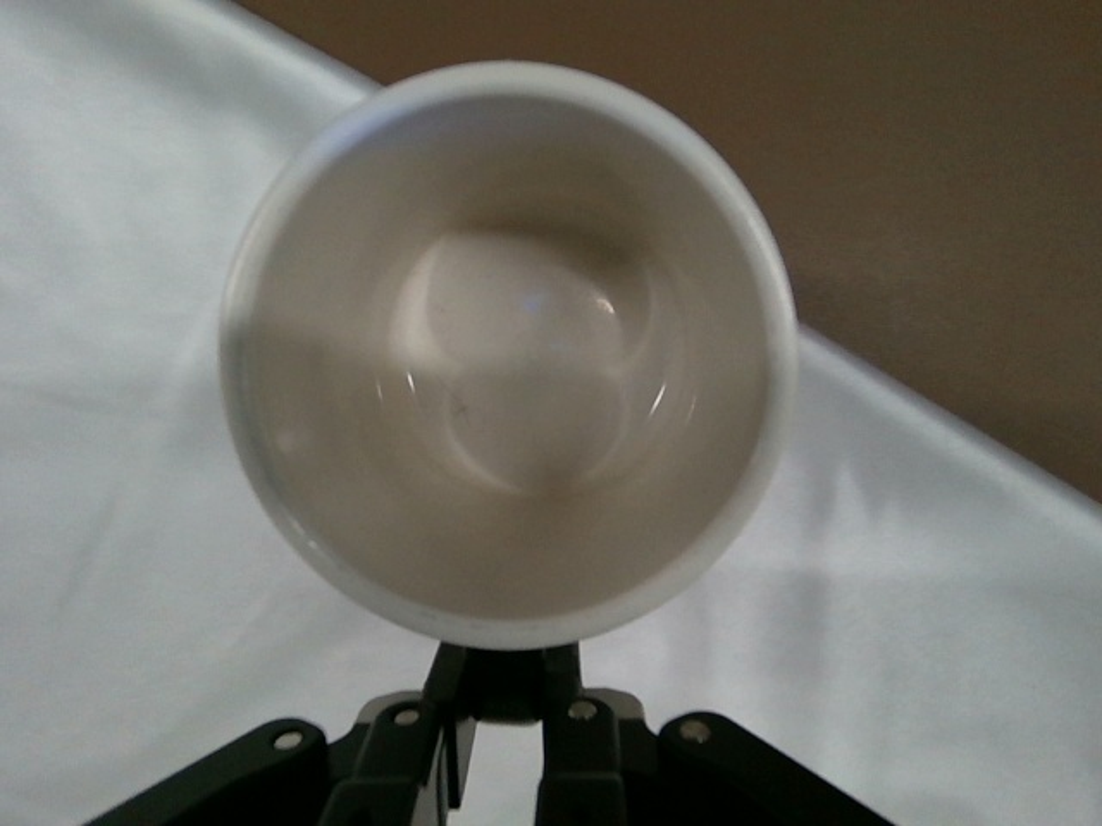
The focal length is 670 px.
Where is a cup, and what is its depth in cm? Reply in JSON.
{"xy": [510, 322], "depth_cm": 16.8}
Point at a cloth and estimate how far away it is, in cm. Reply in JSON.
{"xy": [897, 627], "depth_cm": 24.1}
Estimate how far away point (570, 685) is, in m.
0.129
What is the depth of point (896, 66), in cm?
22.9
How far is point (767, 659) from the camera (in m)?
0.244
